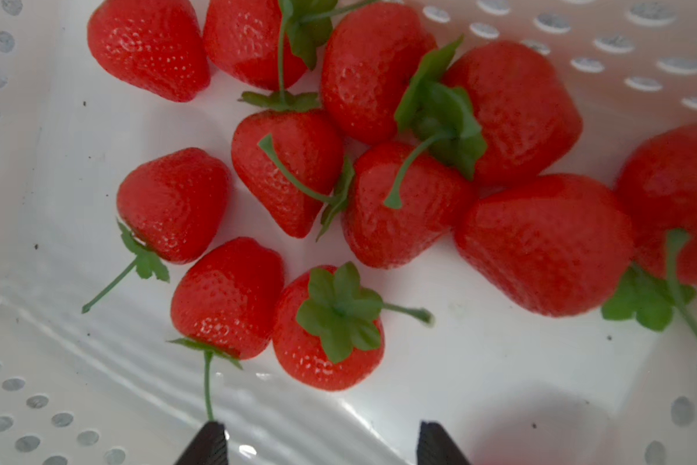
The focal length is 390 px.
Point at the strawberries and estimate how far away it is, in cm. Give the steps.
Pixel: (297, 173)
Edge pixels: (253, 195), (335, 127)
Apparent span = √((335 - 253)² + (195 - 127)²) = 107 px
Actual span ≈ 3.5 cm
Depth = focal length · actual span / apparent span = 390 · 3.5 / 107 = 12.8 cm
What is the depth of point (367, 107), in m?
0.125
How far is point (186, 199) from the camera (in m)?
0.143
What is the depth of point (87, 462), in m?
0.156
